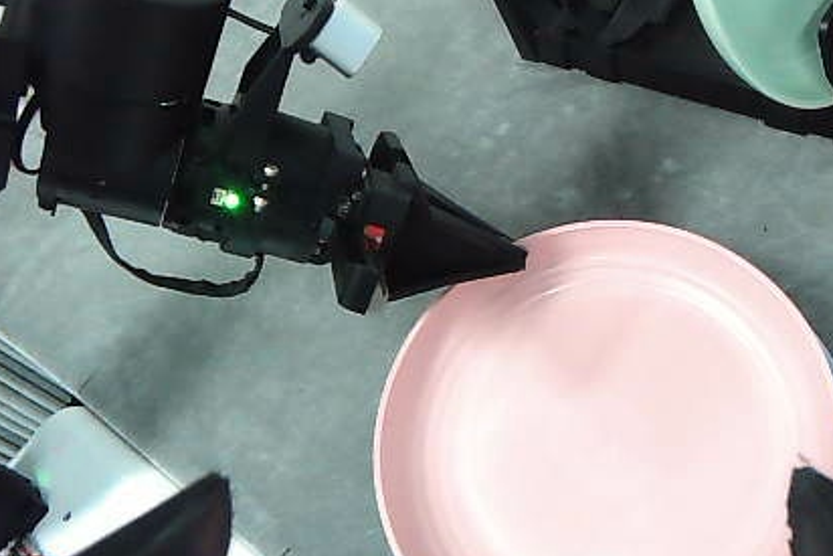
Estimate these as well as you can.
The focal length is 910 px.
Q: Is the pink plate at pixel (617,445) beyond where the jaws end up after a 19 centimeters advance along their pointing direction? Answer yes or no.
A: yes
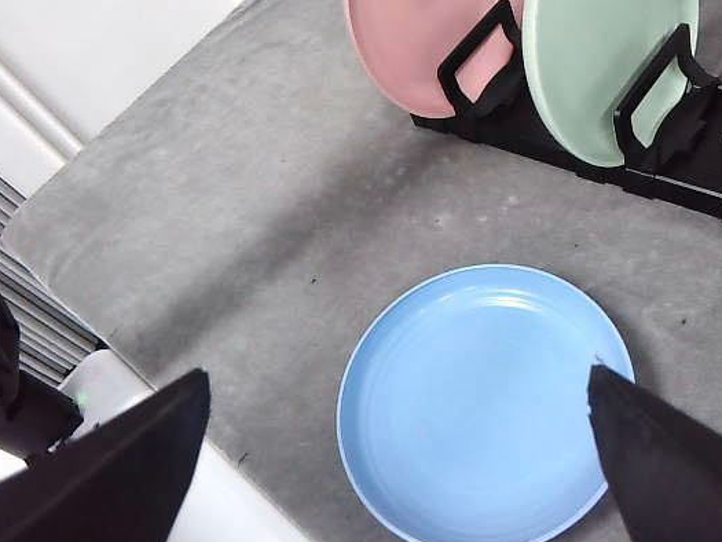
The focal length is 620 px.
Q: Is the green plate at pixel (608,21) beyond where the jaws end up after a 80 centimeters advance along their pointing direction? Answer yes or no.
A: no
